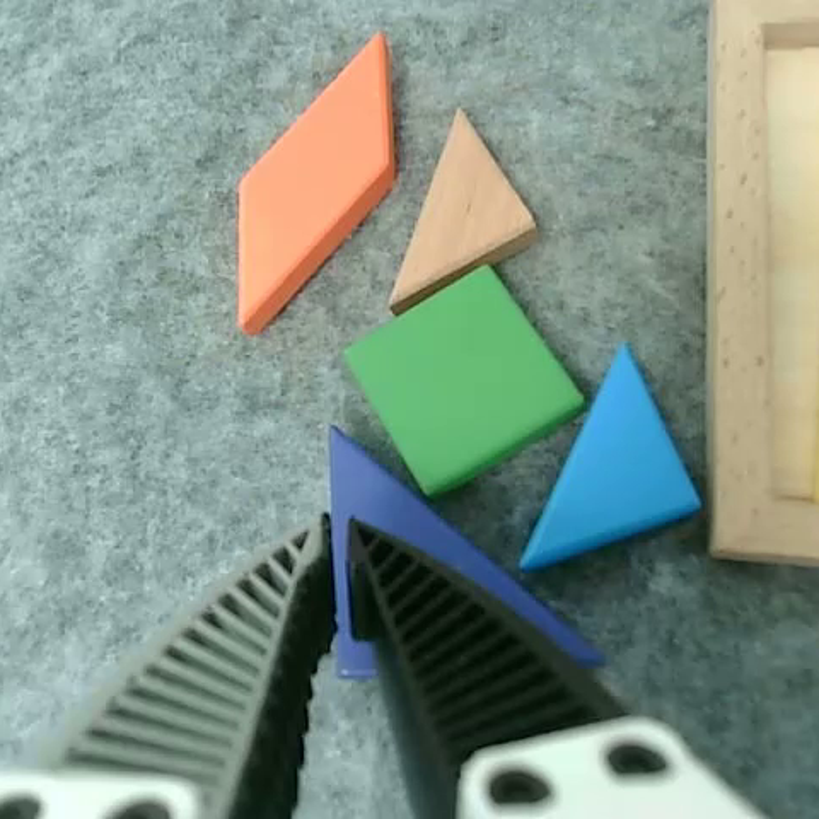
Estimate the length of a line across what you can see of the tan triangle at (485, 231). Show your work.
Physical size ≈ 2.4 cm
Endpoints: (422, 209), (528, 247)
Size in the image = √((528 - 422)² + (247 - 209)²) = 113 px
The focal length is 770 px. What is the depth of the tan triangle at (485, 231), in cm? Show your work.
Distance from the camera = focal length · physical size / size in the image = 770 · 2.4 / 113 = 16.4 cm
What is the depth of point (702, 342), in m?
0.158
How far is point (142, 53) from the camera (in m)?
0.194
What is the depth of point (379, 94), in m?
0.173
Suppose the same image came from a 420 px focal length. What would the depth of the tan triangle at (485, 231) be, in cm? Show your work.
Distance from the camera = focal length · physical size / size in the image = 420 · 2.4 / 113 = 8.9 cm
